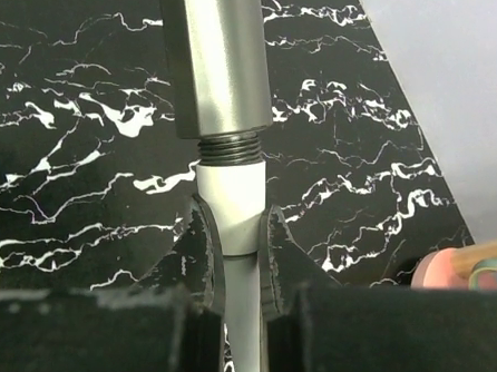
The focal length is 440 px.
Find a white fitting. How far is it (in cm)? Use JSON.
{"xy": [232, 189], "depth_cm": 13.4}
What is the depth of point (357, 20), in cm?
60.5
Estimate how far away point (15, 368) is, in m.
0.031
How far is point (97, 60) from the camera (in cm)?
33.0
